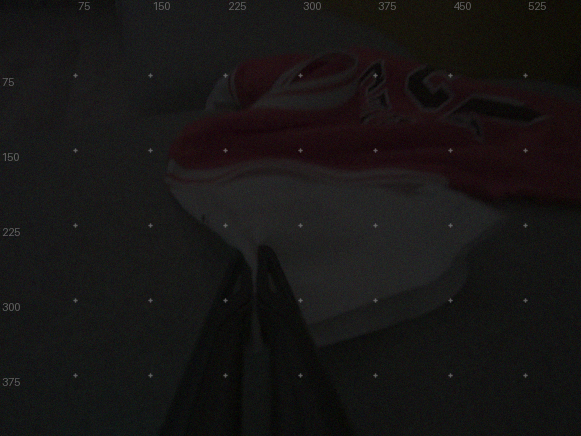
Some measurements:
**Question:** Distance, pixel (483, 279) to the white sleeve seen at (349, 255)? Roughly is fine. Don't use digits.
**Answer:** six centimetres

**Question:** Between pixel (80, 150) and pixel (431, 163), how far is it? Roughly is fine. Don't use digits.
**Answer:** twenty-three centimetres

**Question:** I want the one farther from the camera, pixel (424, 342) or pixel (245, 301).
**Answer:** pixel (424, 342)

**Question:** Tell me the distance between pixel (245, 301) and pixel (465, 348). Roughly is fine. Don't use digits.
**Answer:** nine centimetres

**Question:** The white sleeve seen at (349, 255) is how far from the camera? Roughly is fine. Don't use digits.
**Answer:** fourteen centimetres

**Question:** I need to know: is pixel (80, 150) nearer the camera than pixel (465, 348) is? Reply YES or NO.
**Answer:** NO

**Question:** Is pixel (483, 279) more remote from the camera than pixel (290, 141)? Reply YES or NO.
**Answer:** NO

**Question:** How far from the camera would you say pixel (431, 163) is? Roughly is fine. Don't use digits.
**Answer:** eighteen centimetres

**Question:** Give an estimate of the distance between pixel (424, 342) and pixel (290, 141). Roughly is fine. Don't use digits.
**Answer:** twelve centimetres

